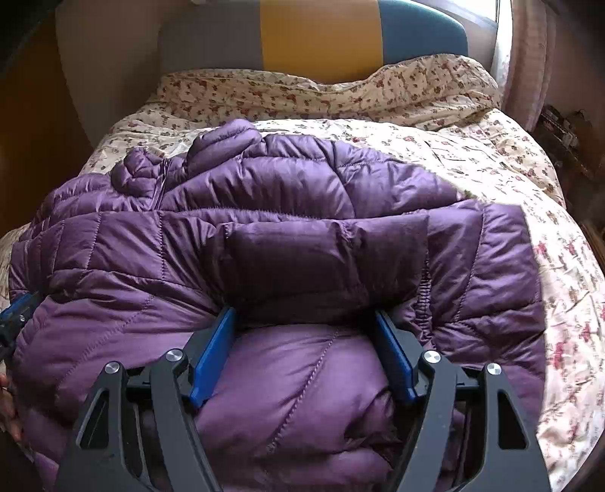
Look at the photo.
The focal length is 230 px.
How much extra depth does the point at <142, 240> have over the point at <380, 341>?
3.0 cm
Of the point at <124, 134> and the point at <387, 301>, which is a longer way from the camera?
the point at <124, 134>
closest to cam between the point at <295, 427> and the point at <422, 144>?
the point at <295, 427>
